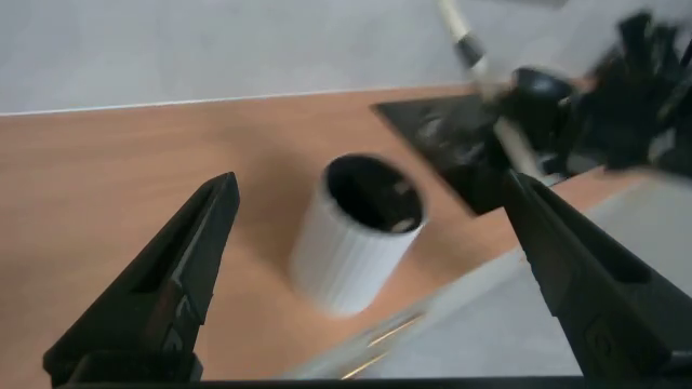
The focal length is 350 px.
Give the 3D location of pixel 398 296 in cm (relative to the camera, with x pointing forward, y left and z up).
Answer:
(60.5, -9.0, -16.8)

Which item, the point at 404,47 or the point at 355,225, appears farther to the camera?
the point at 404,47

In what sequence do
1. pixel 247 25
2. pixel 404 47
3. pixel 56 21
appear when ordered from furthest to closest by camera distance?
pixel 404 47, pixel 247 25, pixel 56 21

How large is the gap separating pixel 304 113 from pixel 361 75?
26.9 centimetres

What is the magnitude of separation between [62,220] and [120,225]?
7.5cm

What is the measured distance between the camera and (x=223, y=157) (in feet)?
2.265

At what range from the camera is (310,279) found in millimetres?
504

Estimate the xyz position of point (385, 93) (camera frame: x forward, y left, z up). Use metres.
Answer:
(1.105, -0.123, 0.332)

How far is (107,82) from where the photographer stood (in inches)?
26.50

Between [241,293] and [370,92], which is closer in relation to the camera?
[241,293]

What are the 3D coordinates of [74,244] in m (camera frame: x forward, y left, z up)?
(0.488, 0.384, -0.065)

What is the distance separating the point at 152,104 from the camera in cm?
74.8

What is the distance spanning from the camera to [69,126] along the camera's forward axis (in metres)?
0.622

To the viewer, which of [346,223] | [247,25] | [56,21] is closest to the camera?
[346,223]

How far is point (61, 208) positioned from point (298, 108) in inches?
21.19

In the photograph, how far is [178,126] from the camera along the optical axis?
0.710m

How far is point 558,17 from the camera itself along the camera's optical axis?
48.40 inches

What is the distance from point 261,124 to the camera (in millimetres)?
795

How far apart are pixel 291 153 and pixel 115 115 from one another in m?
0.349

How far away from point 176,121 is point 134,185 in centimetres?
19.1

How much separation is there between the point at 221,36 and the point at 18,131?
39.7 centimetres

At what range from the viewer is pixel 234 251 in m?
0.559

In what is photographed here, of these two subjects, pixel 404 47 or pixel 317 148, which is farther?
pixel 404 47
